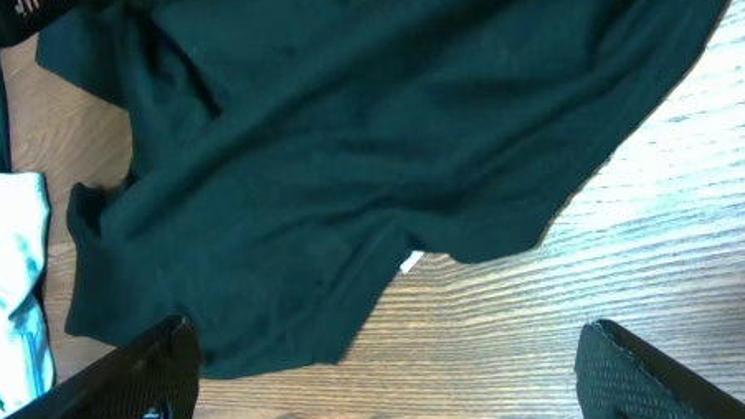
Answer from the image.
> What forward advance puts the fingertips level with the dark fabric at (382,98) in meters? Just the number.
0.238
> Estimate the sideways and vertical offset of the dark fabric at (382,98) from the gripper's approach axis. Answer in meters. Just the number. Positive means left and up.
(+0.004, -0.035)
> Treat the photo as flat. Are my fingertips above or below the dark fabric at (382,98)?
below
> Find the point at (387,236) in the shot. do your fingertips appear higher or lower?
lower
